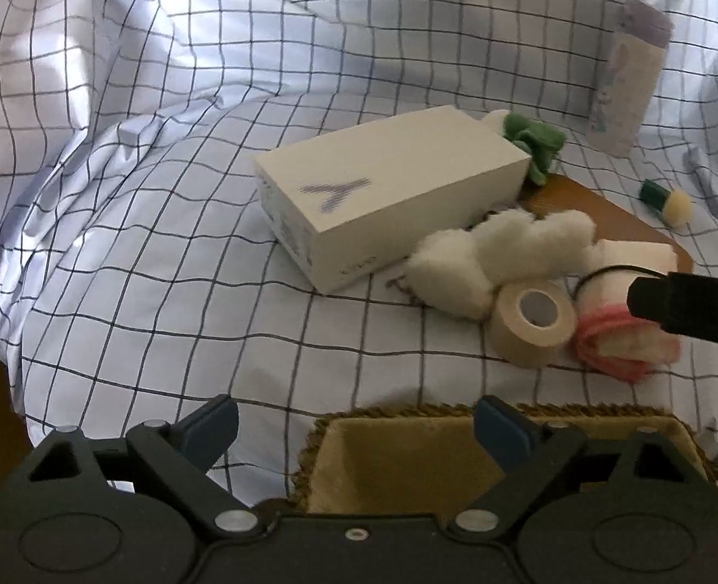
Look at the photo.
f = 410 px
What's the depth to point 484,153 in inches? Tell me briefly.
Estimated at 10.6 in.

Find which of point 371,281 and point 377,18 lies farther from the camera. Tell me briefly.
Point 377,18, I'd say.

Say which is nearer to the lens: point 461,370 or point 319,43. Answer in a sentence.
That's point 461,370.

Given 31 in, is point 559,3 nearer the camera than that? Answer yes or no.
Yes.

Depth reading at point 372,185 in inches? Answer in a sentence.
Point 372,185 sits about 9.3 in away.

